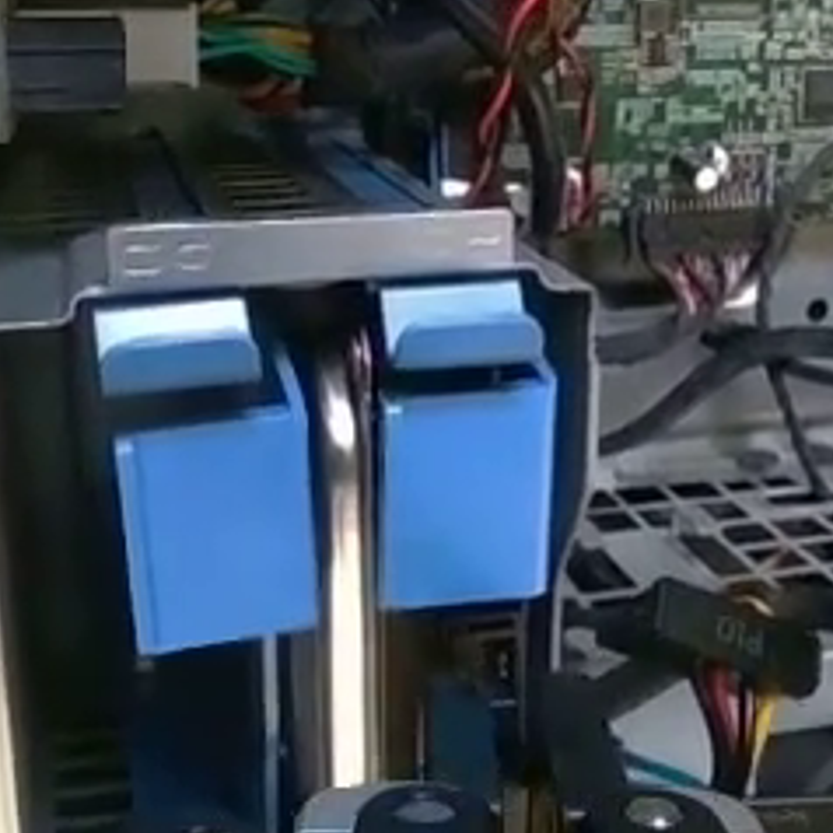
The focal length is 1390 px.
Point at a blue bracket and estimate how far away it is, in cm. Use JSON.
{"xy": [463, 379], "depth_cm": 15.8}
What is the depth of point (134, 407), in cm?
14.8
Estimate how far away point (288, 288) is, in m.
0.161
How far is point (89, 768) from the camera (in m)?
0.255
